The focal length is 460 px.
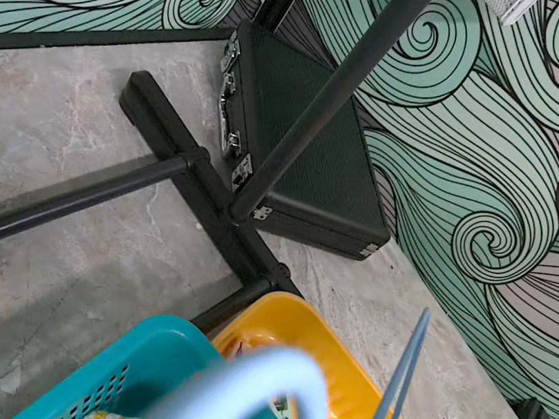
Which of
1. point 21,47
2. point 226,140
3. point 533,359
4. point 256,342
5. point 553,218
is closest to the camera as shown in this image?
point 256,342

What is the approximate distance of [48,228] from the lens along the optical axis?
426 mm

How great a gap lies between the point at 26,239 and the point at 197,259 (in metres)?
0.169

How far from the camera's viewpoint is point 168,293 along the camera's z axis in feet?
1.507

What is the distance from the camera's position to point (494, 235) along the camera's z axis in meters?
0.713

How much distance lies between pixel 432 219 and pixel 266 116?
1.101ft

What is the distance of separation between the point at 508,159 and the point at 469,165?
5.2 cm

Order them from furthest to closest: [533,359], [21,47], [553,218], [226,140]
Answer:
[533,359]
[553,218]
[226,140]
[21,47]

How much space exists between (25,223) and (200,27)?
477 mm

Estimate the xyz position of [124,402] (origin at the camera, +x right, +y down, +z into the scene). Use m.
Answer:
(-0.122, 0.142, 0.342)

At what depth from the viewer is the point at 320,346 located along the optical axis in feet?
1.555

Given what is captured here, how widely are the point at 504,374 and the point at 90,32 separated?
2.534 feet

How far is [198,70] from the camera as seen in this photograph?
68.0 centimetres

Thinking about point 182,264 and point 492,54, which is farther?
point 492,54

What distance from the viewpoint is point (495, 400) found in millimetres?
664

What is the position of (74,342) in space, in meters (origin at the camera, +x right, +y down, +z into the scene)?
(-0.177, 0.108, 0.381)

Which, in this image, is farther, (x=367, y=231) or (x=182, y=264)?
(x=367, y=231)

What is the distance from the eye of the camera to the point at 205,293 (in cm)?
48.5

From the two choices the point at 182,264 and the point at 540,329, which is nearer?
the point at 182,264

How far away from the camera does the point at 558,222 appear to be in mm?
659

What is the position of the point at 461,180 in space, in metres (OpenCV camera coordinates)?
(0.272, -0.035, 0.725)

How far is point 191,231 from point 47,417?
0.286 metres

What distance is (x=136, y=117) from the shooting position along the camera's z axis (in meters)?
0.551
